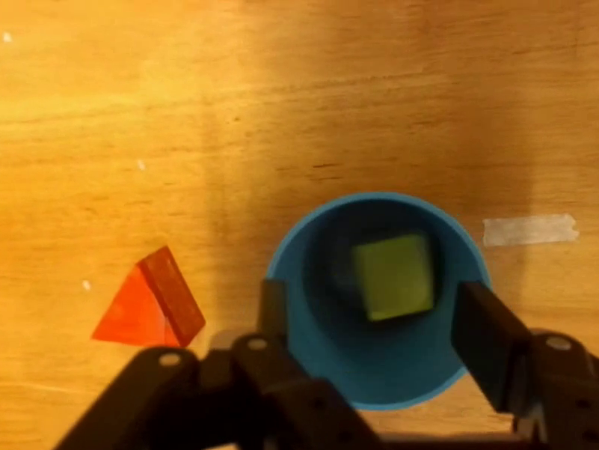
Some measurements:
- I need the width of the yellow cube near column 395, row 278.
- 3.5 centimetres
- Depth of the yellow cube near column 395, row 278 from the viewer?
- 25.0 centimetres
